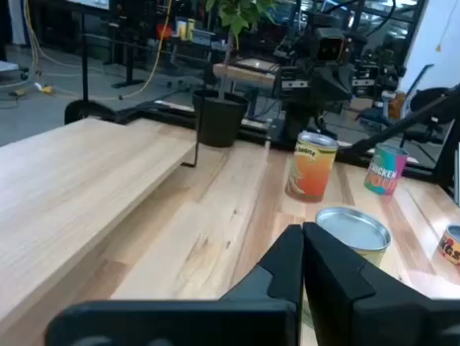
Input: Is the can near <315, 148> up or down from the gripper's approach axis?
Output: Down.
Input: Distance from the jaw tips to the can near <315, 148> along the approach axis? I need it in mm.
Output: 382 mm.
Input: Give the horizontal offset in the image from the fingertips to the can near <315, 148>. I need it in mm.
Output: Right by 56 mm.
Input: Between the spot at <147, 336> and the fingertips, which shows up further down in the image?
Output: The spot at <147, 336>.
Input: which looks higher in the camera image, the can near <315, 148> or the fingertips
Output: The can near <315, 148>.
